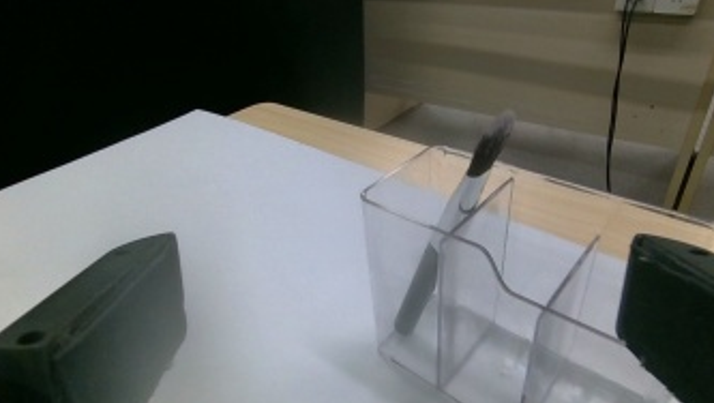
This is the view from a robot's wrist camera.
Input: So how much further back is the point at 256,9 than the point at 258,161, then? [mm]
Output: Approximately 578 mm.
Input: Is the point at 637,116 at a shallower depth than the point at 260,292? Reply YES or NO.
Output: NO.
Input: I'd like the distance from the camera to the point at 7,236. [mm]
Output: 386 mm, roughly.
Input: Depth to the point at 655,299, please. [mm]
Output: The point at 655,299 sits about 80 mm away.
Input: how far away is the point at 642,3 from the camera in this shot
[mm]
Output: About 1105 mm.
